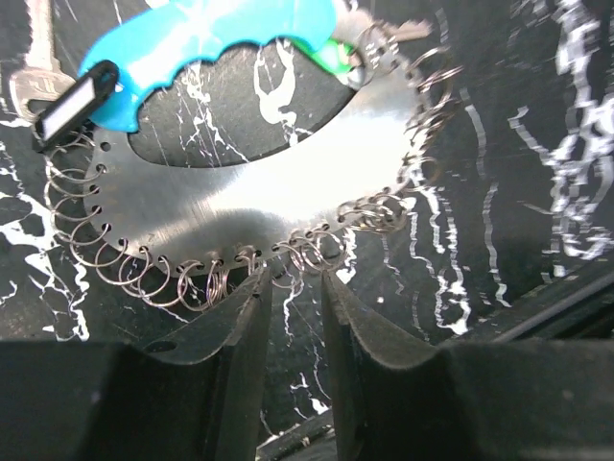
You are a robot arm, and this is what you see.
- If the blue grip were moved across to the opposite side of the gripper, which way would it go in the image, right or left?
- right
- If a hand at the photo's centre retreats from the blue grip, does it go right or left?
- right
